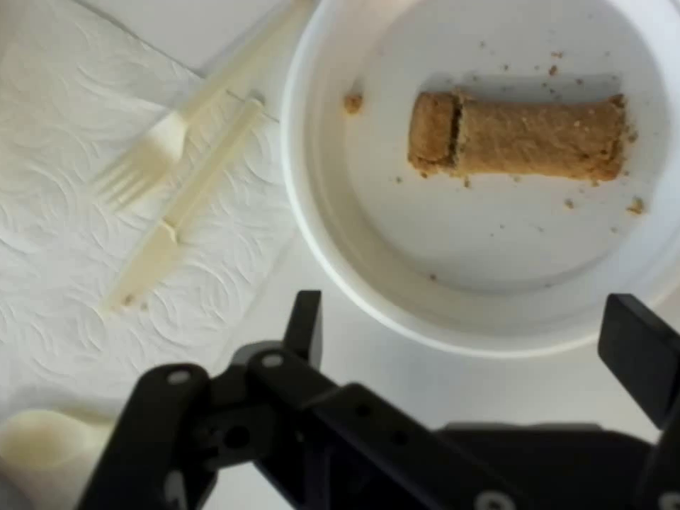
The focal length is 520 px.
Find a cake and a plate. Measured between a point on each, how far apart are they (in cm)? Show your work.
Cake: pixel (528, 139), depth ~ 25.0 cm
Plate: pixel (507, 241), depth ~ 27.2 cm
Gap in the image plane ~ 4.9 cm
Depth gap = 27.2 - 25.0 = 2.2 cm
Distance = sqrt(gap in the image plane**2 + depth gap**2) = sqrt(4.9**2 + 2.2**2) = 5.4 cm
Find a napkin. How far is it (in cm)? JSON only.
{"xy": [40, 263], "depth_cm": 29.1}
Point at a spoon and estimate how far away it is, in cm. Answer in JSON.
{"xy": [44, 439], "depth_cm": 30.4}
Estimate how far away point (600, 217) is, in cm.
26.7
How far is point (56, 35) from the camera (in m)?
0.273
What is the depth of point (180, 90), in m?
0.273
